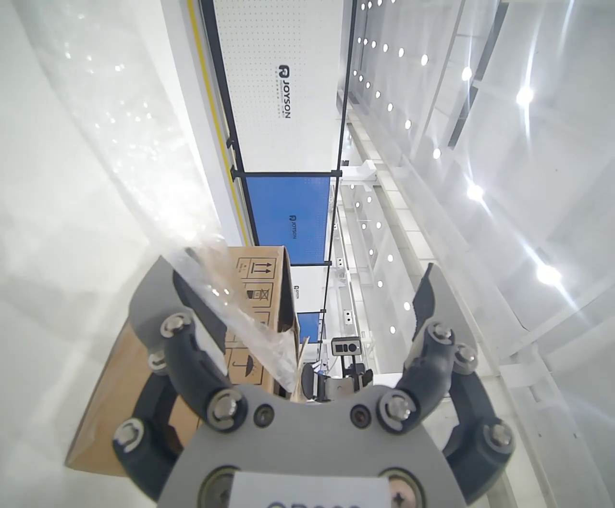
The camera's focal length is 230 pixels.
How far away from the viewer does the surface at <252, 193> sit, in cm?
264.9 centimetres
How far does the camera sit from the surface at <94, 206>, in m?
0.200 metres
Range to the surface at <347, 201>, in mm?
9980 millimetres
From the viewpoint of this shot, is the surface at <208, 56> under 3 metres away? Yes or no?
yes
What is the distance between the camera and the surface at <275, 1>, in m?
1.514 metres
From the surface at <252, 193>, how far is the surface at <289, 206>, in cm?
45.3 centimetres
